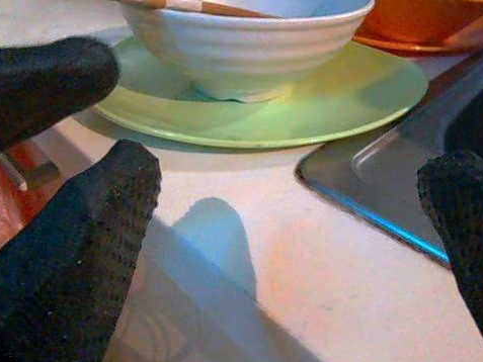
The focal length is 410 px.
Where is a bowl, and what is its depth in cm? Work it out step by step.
Pixel: (235, 59)
Opposite edges: (130, 28), (350, 38)
Apparent size = sqrt((350 - 130)^2 + (38 - 28)^2) = 220 px
Physical size: about 11.8 cm
Distance from the camera = focal length * physical size / apparent size = 410 * 11.8 / 220 = 22.0 cm
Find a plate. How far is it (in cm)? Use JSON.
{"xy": [368, 86], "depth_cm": 27.4}
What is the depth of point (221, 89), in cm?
23.6
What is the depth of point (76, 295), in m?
0.061
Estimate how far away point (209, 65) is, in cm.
21.0
